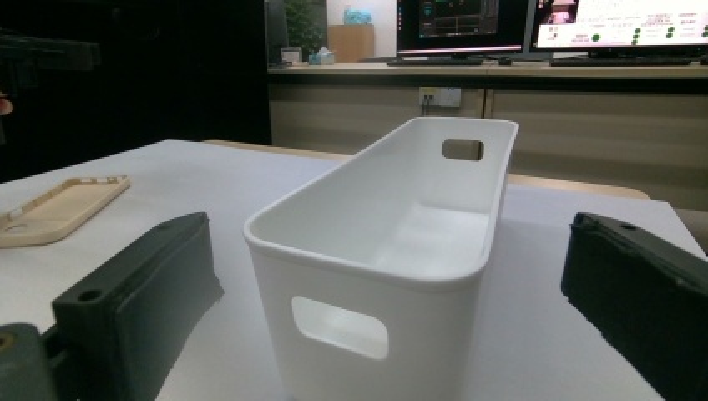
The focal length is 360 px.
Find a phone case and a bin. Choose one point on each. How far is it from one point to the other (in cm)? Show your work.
Phone case: pixel (59, 206), depth ≈ 42.8 cm
Bin: pixel (393, 251), depth ≈ 31.2 cm
Offset across the image ≈ 38.6 cm
Depth offset = 42.8 - 31.2 = 11.6 cm
Straight-line distance = √(offset across the image² + depth offset²) = √(38.6² + 11.6²) = 40.3 cm
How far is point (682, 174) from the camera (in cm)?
127.9
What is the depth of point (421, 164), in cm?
37.5
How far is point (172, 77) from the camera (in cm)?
159.3
